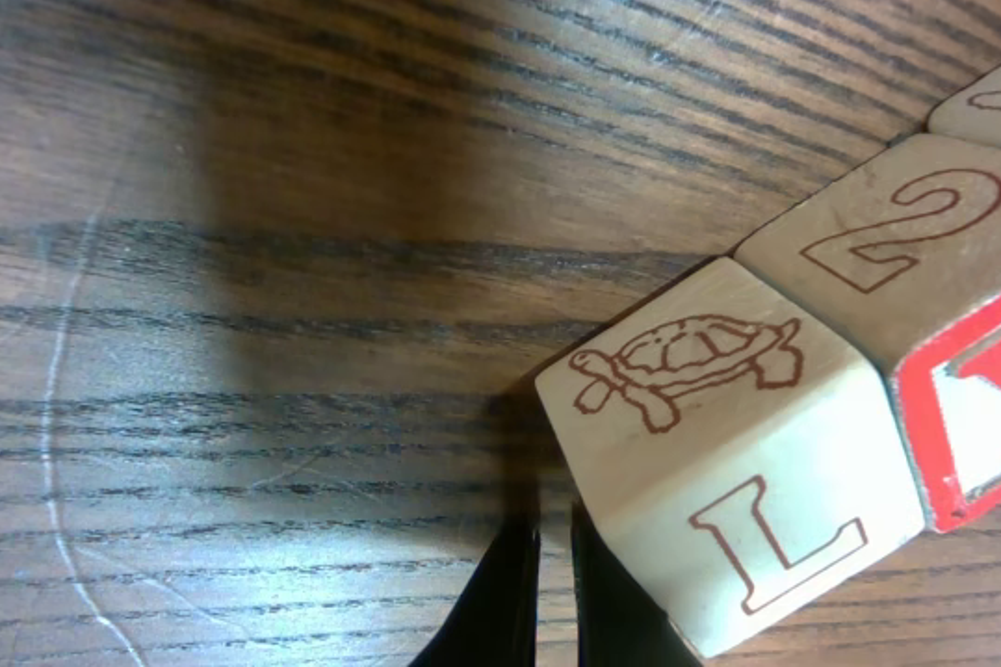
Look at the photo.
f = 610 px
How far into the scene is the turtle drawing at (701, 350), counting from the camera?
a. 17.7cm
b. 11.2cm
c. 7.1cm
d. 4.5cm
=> c.
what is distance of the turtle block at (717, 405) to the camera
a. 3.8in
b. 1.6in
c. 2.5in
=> c.
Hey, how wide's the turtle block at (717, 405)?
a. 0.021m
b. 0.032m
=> b.
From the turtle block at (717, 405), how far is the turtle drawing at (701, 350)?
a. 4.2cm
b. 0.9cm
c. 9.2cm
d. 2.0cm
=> b.
